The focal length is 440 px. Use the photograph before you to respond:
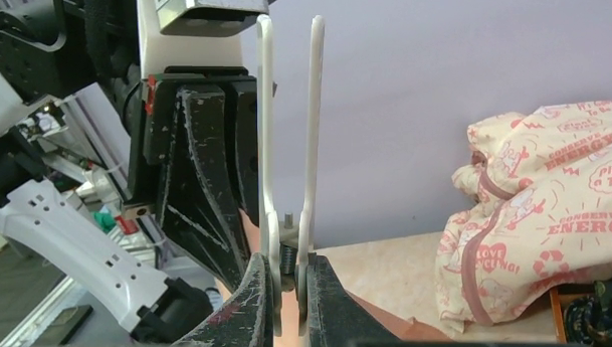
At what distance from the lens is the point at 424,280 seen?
1.904 ft

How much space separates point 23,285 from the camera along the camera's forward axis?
2966mm

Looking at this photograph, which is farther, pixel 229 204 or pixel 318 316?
pixel 229 204

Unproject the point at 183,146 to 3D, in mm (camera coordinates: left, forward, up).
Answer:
(66, 235, 14)

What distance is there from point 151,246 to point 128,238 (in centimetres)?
6.7

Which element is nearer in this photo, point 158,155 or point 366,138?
point 158,155

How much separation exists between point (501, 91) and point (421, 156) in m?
0.144

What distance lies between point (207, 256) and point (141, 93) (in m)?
0.099

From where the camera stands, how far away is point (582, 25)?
1.731 ft

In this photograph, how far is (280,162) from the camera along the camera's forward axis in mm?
735

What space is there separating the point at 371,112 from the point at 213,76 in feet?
1.444

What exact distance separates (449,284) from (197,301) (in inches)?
11.48

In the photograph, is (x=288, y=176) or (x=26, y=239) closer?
(x=26, y=239)

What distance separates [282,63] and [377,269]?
0.332 metres

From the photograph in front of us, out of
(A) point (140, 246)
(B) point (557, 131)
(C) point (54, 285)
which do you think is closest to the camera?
(B) point (557, 131)

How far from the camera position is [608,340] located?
13.79 inches

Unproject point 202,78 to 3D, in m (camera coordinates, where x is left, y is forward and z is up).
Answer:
(0.053, 0.227, 0.048)

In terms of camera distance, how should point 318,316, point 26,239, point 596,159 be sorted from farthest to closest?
point 26,239 → point 596,159 → point 318,316

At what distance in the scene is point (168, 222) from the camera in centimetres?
26.3

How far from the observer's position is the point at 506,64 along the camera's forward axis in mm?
571

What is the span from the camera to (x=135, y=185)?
0.255 m

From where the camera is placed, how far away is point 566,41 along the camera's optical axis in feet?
1.771

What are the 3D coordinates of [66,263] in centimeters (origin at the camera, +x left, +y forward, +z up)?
(25.7, 46.2, -9.6)
